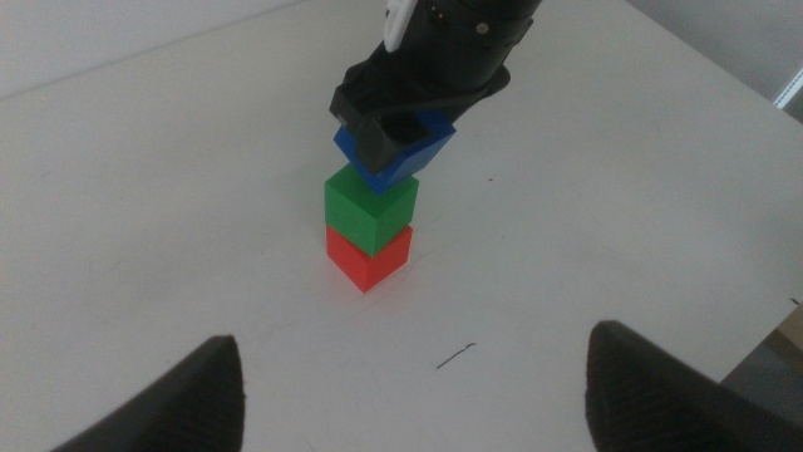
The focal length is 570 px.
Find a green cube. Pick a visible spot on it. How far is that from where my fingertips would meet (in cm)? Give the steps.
Where the fingertips would meet: at (425, 365), depth ≈ 11.9 cm
Green cube: at (369, 217), depth ≈ 40.5 cm
Ahead = object depth - fingertip depth = 40.5 - 11.9 = 28.6 cm
Right of the fingertips ≈ -3.1 cm
Down from the fingertips ≈ -3.6 cm
Distance = √(ahead² + right² + down²) = √(28.6² + (-3.1)² + (-3.6)²) = 29.0 cm
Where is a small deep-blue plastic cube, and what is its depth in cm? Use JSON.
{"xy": [410, 161], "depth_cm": 35.4}
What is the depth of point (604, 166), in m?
0.590
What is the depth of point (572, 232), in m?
0.538
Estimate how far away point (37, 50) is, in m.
0.554
